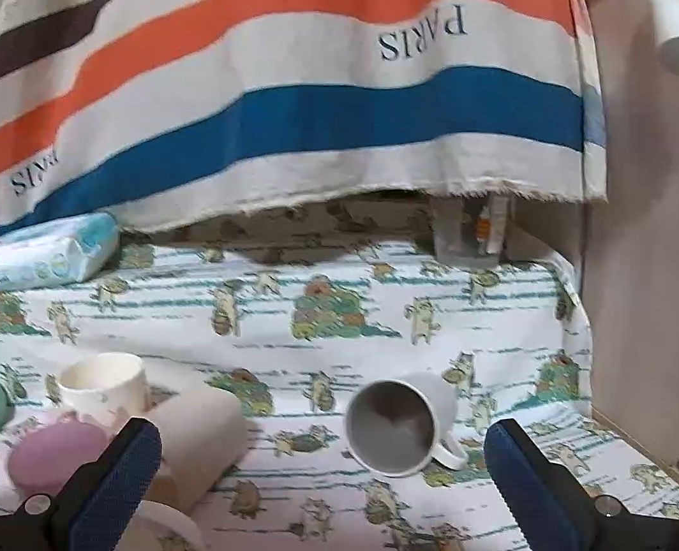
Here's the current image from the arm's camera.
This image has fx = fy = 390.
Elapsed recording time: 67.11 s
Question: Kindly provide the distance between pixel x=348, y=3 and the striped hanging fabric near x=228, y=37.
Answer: About 12.4 centimeters.

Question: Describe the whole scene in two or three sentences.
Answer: Several mugs and cups rest on a white cloth printed with cartoon animals, including one lying on its side with its open end facing the camera. Striped fabric in orange, white and blue hangs above them, and a soft light-blue and white package sits at the left. Two dark gripper fingers reach in from the bottom of the view.

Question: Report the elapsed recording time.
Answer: 67.11 s

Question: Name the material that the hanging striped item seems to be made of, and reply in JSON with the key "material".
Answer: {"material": "woven fabric"}

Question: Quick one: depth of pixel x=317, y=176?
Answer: About 34.6 centimeters.

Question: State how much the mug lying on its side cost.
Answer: Can't tell from the photo.

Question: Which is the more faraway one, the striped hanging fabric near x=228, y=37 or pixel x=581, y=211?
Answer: Pixel x=581, y=211.

